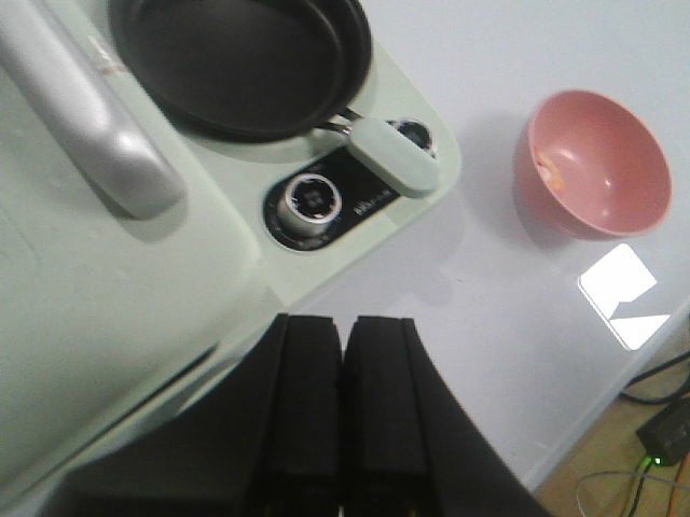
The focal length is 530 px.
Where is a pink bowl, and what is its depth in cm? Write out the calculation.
Location: (593, 175)
Opposite edges: (524, 133), (669, 206)
Size in pixels = √((669 − 524)² + (206 − 133)²) = 162 px
True size ≈ 13.5 cm
Depth = focal length × true size ÷ size in pixels = 530 × 13.5 ÷ 162 = 44.2 cm
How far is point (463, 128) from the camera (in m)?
0.474
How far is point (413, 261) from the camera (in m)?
0.405
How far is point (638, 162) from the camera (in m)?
0.457
